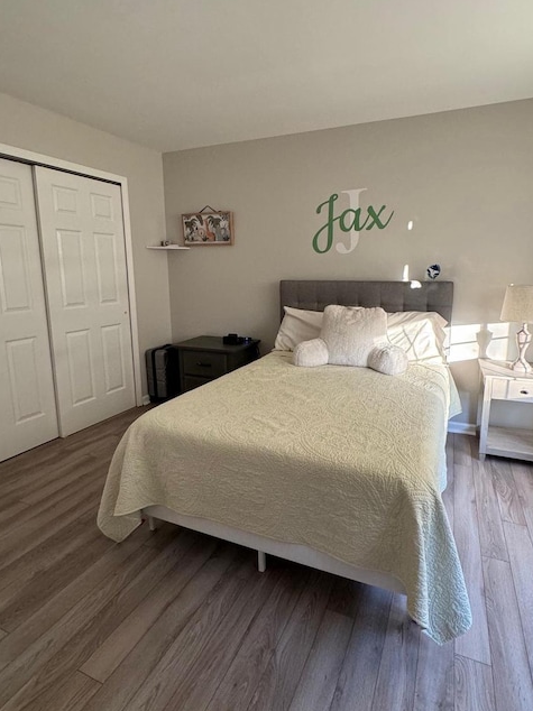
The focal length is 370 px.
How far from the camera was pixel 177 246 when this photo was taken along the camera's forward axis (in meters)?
3.77

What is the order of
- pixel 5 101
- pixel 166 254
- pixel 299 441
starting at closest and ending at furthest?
pixel 299 441 → pixel 5 101 → pixel 166 254

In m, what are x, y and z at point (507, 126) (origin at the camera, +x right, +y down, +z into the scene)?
(1.73, -1.65, 2.45)

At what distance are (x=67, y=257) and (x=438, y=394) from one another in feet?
9.55

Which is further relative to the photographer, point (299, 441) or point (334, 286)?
point (334, 286)

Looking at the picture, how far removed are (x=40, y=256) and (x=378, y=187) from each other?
2679 millimetres

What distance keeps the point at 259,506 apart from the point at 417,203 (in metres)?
2.52

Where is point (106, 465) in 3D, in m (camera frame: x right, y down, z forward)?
(-1.11, 0.76, 2.76)

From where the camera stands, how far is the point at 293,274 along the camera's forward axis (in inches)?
133

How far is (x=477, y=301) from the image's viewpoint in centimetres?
276

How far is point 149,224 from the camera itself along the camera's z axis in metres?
3.72

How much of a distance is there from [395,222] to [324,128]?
3.30 feet

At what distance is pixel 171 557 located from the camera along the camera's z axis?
6.20 feet

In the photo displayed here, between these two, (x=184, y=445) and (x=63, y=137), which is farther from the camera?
(x=63, y=137)

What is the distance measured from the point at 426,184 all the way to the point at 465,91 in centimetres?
63

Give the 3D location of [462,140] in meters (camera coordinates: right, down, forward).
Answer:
(1.47, -1.61, 2.59)

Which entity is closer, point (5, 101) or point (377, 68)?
point (377, 68)

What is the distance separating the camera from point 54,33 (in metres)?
1.83

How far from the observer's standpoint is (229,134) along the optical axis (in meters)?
3.19

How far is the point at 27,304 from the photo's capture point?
113 inches

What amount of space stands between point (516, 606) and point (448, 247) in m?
2.29

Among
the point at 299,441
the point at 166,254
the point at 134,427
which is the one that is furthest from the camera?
the point at 166,254

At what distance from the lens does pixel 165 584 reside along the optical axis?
173 cm
